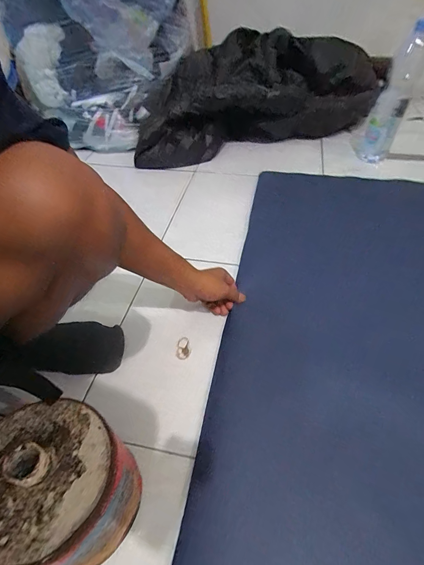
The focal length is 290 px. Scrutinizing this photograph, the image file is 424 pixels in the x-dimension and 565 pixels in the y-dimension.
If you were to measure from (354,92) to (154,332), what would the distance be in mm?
1219

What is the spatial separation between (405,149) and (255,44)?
633 millimetres

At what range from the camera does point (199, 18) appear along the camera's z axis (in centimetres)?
110.5

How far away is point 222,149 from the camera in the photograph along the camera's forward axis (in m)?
1.078

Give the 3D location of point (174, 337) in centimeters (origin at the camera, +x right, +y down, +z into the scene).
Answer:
(-7.2, 10.6, 55.6)

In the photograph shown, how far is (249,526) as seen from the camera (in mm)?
767

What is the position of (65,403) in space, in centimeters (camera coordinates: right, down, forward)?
(-16.4, 13.7, 32.6)

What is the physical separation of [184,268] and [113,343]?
0.663 feet

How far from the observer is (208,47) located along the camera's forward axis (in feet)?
3.768

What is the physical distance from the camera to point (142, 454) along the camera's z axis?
1.391 feet

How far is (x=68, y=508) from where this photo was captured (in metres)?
0.263

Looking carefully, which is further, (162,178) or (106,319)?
(162,178)

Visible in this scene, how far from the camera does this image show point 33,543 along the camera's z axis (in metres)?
0.245

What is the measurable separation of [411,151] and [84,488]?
51.60 inches

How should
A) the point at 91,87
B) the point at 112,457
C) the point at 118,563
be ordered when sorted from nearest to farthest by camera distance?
the point at 112,457 → the point at 118,563 → the point at 91,87

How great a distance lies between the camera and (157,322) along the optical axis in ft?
1.897

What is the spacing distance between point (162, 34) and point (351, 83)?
0.714 meters

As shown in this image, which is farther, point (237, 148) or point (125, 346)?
point (237, 148)

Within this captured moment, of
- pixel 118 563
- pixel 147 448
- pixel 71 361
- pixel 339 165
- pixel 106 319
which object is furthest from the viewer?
pixel 339 165

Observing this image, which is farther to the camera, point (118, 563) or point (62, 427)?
point (118, 563)

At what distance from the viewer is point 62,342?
1.755 feet

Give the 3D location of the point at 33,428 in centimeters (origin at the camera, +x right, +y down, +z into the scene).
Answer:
(-19.0, 15.6, 30.9)

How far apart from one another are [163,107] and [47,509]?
3.637 feet
